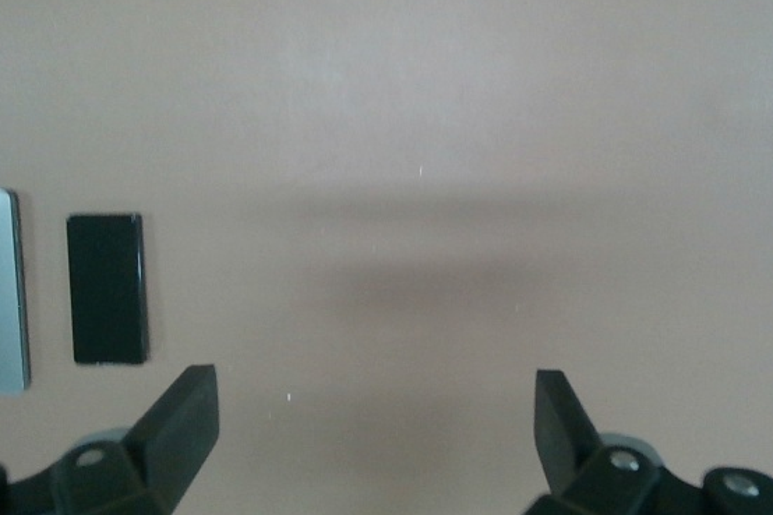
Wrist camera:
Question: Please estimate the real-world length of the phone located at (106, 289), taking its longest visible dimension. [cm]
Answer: 15.8

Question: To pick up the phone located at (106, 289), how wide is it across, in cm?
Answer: 7.7

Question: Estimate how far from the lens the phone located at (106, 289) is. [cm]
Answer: 54.7

